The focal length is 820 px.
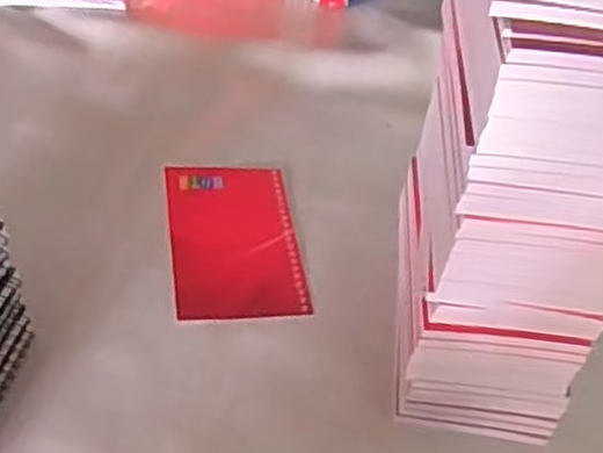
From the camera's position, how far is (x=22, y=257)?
0.47m

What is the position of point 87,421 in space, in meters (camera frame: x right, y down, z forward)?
(-0.109, 0.099, 0.415)

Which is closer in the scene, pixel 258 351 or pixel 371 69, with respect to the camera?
pixel 258 351

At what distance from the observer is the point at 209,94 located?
0.61 m

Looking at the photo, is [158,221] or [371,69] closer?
[158,221]

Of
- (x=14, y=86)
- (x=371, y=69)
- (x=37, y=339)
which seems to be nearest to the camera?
(x=37, y=339)

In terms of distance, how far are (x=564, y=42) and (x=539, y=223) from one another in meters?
0.08

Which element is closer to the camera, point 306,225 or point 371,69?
point 306,225

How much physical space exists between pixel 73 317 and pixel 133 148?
5.52 inches

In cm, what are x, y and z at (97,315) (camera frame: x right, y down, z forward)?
(-11.6, 5.0, 46.3)

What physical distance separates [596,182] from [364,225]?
21.5cm

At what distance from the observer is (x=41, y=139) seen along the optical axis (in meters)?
0.54

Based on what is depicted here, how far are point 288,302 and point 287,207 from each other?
77mm

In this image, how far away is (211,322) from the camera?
1.525 feet

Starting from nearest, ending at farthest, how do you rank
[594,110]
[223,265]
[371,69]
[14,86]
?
[594,110]
[223,265]
[14,86]
[371,69]

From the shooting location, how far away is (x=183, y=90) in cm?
60.8

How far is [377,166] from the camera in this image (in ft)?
1.85

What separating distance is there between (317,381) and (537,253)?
150 millimetres

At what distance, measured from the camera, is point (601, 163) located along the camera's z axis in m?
0.32

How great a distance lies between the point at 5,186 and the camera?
0.50m

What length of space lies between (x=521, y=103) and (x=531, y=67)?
1.4cm

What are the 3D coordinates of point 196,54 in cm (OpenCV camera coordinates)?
(-8.3, -13.6, 64.3)

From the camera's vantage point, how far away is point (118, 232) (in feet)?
1.65
